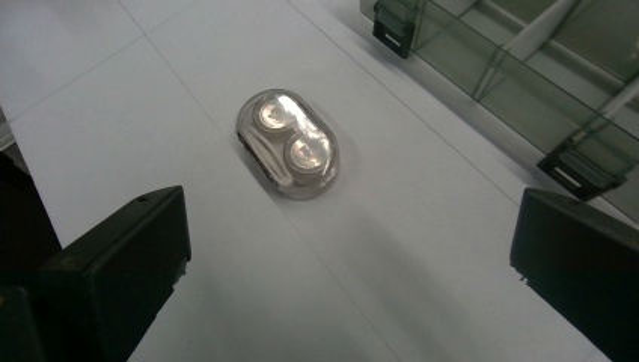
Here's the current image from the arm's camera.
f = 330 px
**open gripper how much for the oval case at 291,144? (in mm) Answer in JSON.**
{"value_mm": 40}

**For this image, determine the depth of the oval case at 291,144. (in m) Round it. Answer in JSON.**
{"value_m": 0.17}

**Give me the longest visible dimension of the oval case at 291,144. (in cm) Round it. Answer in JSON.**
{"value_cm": 6}

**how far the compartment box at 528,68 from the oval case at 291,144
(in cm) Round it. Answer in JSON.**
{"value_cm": 11}

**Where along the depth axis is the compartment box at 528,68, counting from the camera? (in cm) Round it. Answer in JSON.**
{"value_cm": 14}

